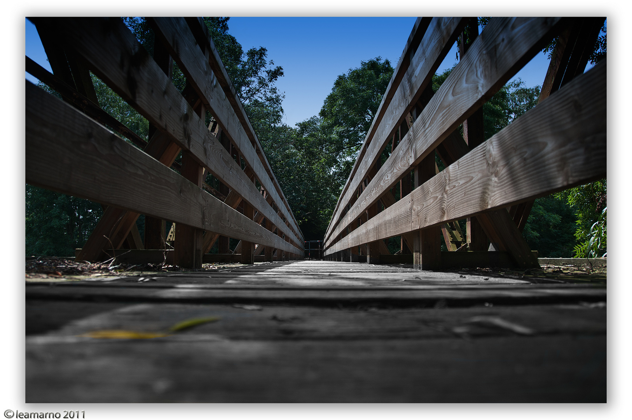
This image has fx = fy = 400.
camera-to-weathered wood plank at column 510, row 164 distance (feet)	7.3
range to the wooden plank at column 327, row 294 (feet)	5.6
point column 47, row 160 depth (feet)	5.8
